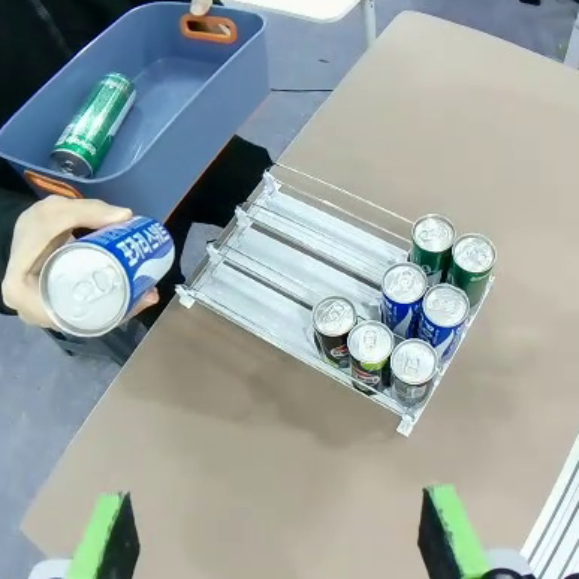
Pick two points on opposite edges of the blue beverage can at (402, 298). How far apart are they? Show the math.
Physical size ~ 4.3 cm
Endpoints: (382, 293), (419, 303)
Size in pixels = sqrt((419 - 382)**2 + (303 - 293)**2) = 38 px
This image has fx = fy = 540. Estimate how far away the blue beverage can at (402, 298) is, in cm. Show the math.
Depth = focal length * physical size / size in pixels = 540 * 4.3 / 38 = 61.1 cm
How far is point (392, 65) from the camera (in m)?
0.900
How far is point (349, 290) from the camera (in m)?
0.743
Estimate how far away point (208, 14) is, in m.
0.562
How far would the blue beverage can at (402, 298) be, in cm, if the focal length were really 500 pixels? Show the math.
Depth = focal length * physical size / size in pixels = 500 * 4.3 / 38 = 56.6 cm
